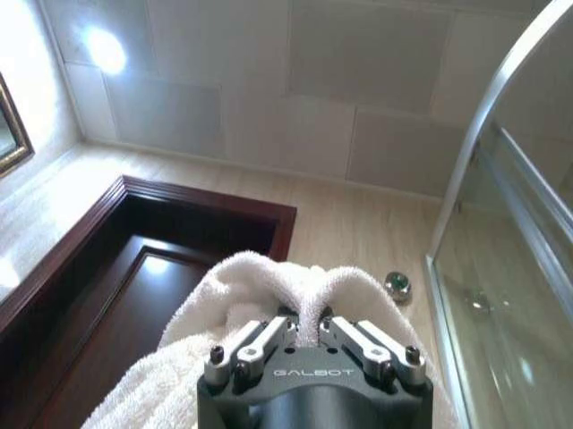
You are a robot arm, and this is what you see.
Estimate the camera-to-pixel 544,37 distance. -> 67 cm
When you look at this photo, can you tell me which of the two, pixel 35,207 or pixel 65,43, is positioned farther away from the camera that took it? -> Pixel 65,43
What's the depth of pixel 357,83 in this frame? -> 116 cm
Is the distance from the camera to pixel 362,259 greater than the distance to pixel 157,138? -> Nope
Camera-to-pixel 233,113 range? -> 136 cm
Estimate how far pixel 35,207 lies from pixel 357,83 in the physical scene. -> 140 cm
